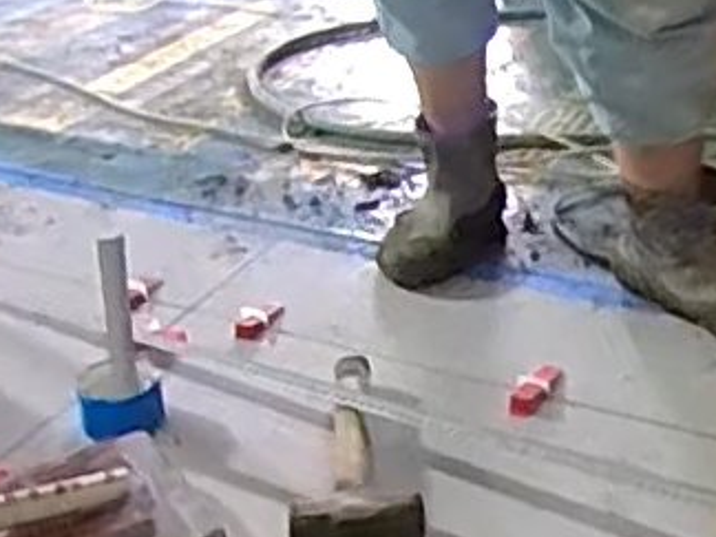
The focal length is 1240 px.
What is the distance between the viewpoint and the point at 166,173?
5.224 feet

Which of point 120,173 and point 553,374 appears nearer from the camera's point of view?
point 553,374

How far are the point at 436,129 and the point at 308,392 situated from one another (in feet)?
1.29

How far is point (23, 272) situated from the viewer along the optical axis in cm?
137.2

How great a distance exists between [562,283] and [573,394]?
0.701ft

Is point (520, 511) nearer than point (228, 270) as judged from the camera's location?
Yes

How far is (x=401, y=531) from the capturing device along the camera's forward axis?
97.2cm

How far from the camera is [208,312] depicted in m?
1.29

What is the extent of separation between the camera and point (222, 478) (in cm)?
107.3

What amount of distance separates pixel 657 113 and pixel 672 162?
6.0 cm

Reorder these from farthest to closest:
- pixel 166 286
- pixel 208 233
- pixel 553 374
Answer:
pixel 208 233, pixel 166 286, pixel 553 374

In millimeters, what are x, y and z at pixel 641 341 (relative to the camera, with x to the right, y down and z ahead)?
(280, 72, 1215)

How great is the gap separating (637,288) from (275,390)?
1.311 feet

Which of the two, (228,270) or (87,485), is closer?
(87,485)

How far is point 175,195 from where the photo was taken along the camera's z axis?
61.37 inches

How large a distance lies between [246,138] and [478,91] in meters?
0.41

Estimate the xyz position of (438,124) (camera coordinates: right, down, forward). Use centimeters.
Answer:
(9.4, -16.7, 143.0)

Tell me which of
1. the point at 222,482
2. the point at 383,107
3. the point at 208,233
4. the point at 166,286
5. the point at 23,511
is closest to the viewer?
the point at 23,511

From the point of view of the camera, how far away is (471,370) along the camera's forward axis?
3.910 ft

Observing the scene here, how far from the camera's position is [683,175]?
120.0cm

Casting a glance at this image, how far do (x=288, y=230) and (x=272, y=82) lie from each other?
0.50m

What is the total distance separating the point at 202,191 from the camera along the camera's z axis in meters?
1.56

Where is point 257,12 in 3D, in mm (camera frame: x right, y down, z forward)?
(-182, -465, 2229)
